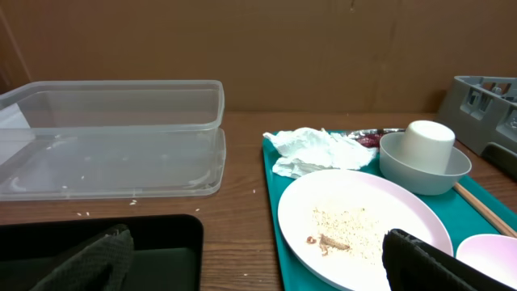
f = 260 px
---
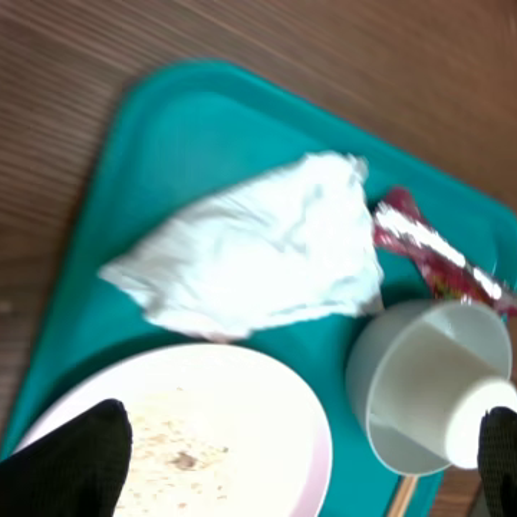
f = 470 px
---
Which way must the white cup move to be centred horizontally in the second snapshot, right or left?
left

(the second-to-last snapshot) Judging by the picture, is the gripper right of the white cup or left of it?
left

